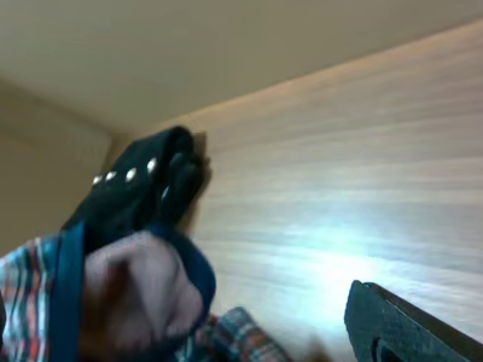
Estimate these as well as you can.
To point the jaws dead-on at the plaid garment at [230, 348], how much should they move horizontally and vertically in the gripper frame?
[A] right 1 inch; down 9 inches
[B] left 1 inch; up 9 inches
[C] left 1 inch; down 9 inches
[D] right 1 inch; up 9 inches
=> A
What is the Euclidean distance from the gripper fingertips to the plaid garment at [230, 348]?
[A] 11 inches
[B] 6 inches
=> A
